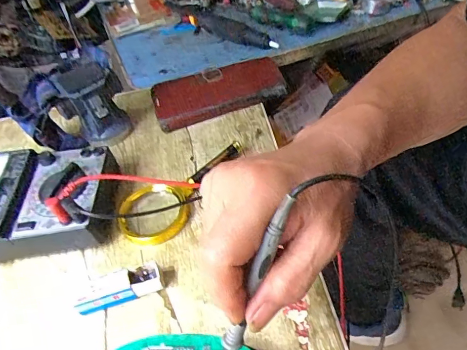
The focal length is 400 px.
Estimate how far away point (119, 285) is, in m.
0.34
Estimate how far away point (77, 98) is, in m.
0.42
